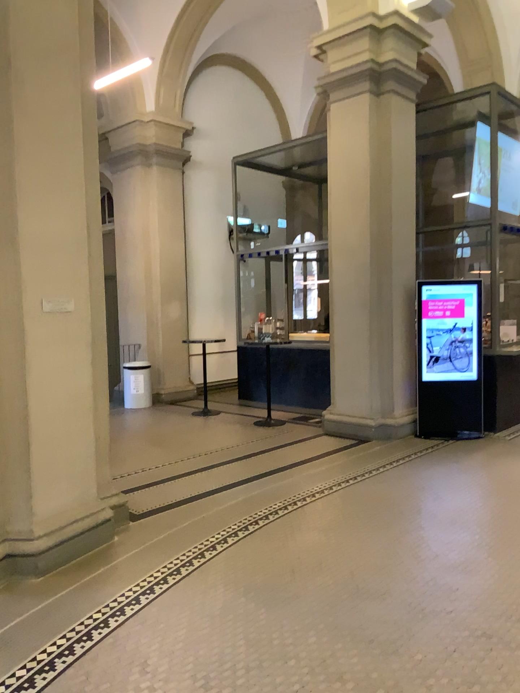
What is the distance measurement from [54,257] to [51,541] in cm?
171

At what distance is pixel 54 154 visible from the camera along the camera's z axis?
11.7 feet

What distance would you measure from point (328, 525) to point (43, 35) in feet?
11.9

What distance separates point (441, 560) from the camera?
3420mm

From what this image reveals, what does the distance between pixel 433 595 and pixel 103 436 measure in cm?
226

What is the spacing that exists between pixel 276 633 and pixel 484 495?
8.31ft

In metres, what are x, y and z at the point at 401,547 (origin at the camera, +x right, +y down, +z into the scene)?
(0.89, 1.31, 3.62)

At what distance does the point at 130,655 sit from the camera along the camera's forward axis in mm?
2545

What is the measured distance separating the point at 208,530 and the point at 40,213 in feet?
7.67

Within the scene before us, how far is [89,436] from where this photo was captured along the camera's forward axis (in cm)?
378

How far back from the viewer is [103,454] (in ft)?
12.9

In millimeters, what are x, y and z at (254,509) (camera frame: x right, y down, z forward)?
(-33, 1292, 4375)

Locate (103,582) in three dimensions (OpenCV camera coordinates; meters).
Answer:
(-0.87, 1.36, 3.23)

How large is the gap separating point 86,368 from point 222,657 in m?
1.96

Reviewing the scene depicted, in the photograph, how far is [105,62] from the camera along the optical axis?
407cm

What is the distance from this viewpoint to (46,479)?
3.52 meters

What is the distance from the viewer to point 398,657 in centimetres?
250

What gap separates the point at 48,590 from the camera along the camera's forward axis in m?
3.15
